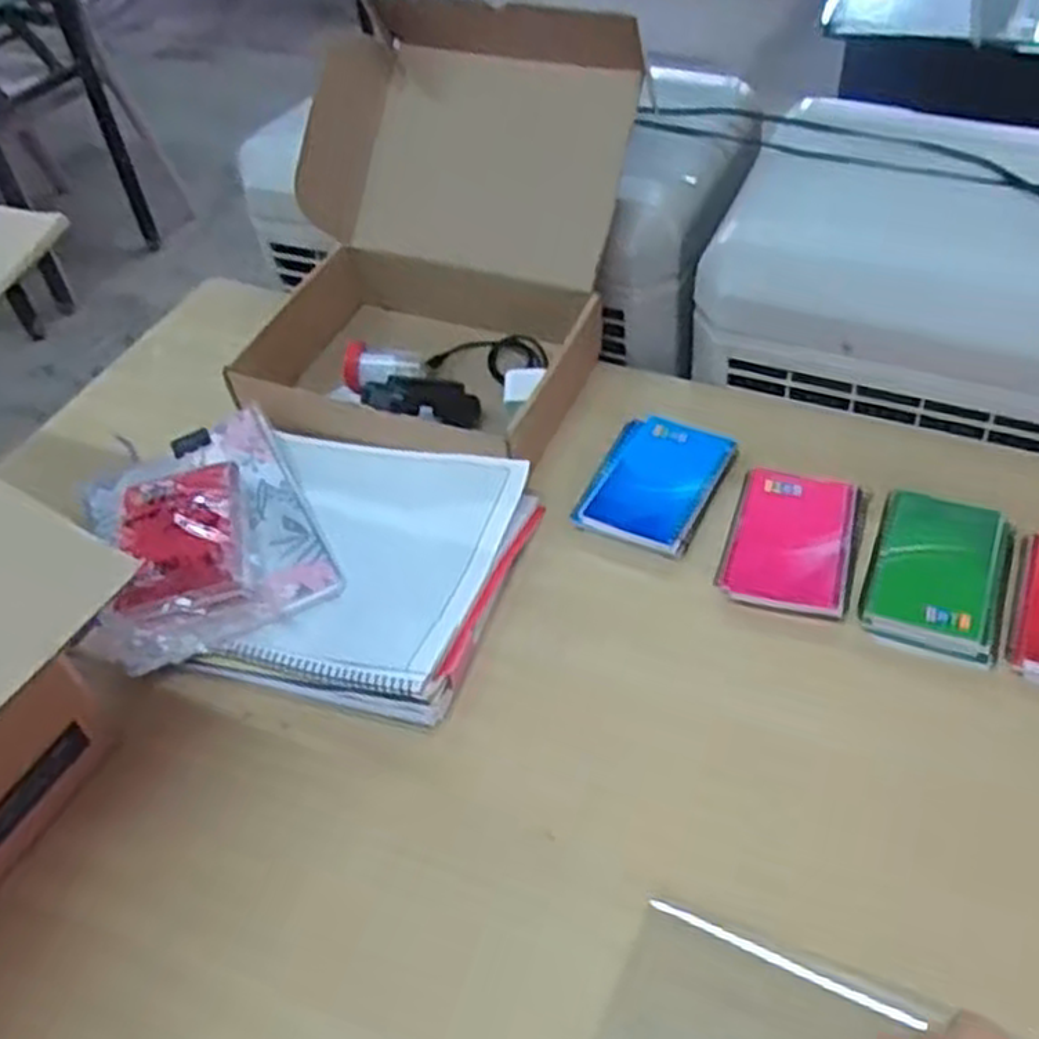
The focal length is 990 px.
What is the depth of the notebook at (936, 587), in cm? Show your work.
Edges: (957, 501), (922, 651)
Real span ≈ 11.3 cm
Apparent span = √((957 - 922)² + (651 - 501)²) = 154 px
Distance from the camera = focal length · real span / apparent span = 990 · 11.3 / 154 = 72.6 cm
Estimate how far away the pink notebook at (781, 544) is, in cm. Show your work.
Edges: (804, 475), (777, 610)
Real span ≈ 10.7 cm
Apparent span = √((804 - 777)² + (610 - 475)²) = 138 px
Distance from the camera = focal length · real span / apparent span = 990 · 10.7 / 138 = 76.8 cm
